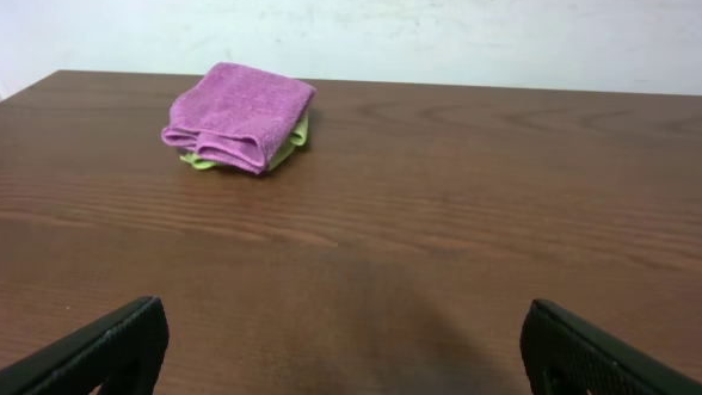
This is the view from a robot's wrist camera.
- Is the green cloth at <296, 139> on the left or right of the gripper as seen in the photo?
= left
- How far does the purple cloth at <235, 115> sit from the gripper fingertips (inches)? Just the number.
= 13.2
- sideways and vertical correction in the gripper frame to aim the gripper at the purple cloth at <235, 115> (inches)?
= 4.3 left, 1.7 down
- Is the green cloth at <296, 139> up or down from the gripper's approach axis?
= down
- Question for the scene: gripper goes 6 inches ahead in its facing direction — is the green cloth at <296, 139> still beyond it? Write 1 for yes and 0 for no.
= 1
